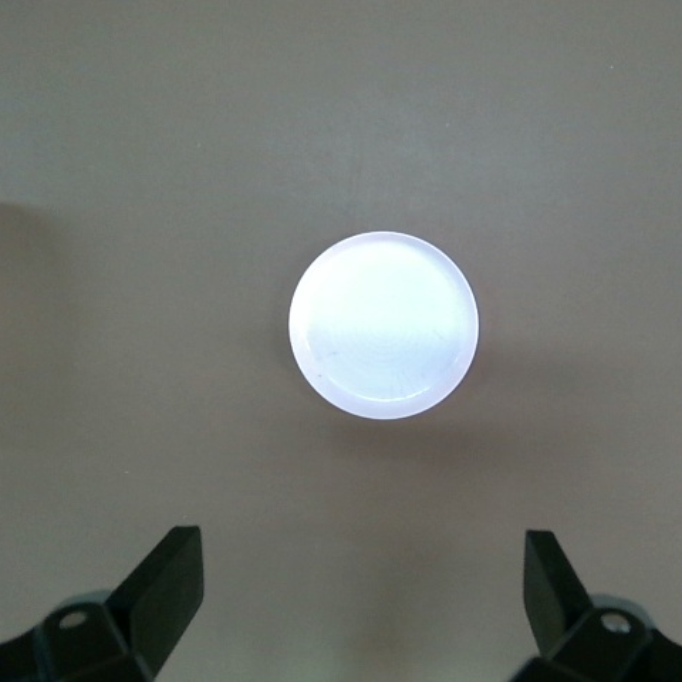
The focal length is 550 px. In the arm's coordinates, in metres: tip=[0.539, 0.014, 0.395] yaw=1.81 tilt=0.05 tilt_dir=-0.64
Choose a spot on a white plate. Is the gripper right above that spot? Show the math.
White plate: at (382, 309)
Spot straight below the gripper: (403, 346)
Offset right in the image ≈ -0.020 m
Offset up in the image ≈ 0.038 m
Image right, in the arm's axes = (cos(yaw), sin(yaw)) = (cos(1.81), sin(1.81)) = (-0.237, 0.972)
Image up, in the arm's axes = (-sin(yaw), cos(yaw)) = (-0.972, -0.237)
Move = offset right × image right + offset up × image up = -0.020 × (-0.237, 0.972) + 0.038 × (-0.972, -0.237) = (-0.032, -0.028) m
Goal = tip + move = (0.539, 0.014) + (-0.032, -0.028) = (0.507, -0.014) m
Distance to move = √((-0.032)² + (-0.028)²) = 0.043 m
Lined up (within 0.02 m)? 0.043 ≥ 0.02, so no
